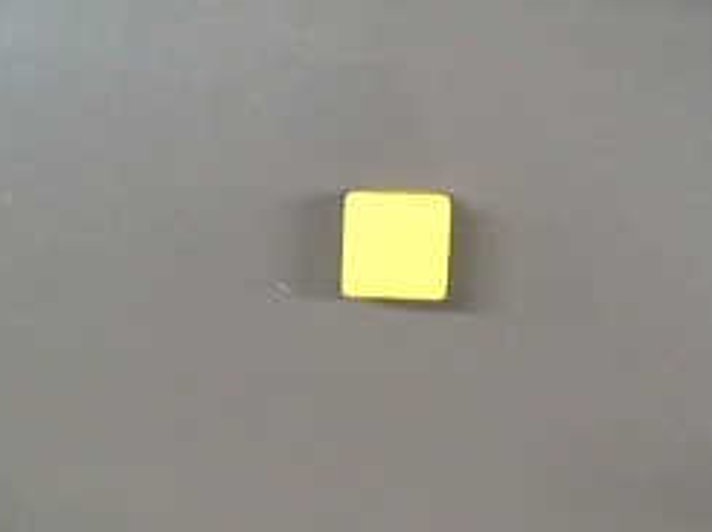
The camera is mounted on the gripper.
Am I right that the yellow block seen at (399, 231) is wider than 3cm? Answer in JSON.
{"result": true}
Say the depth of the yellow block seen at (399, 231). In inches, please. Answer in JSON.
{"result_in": 20.8}
